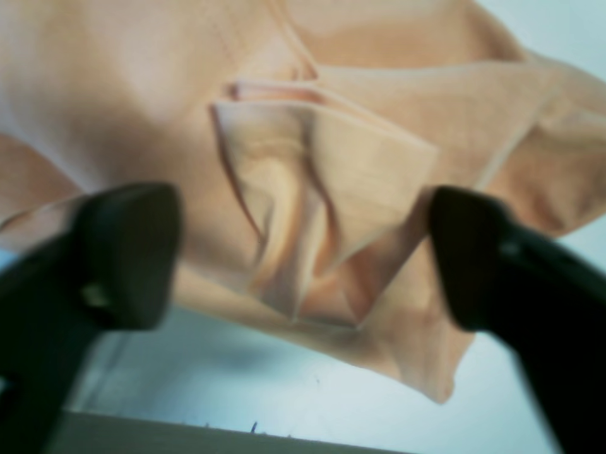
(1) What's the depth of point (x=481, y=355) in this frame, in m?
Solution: 0.21 m.
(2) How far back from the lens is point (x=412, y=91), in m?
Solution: 0.10 m.
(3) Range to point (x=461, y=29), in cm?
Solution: 13 cm.
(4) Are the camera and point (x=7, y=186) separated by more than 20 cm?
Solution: No.
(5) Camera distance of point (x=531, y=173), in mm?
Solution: 114 mm.
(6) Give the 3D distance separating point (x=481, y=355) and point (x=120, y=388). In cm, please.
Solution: 21 cm.
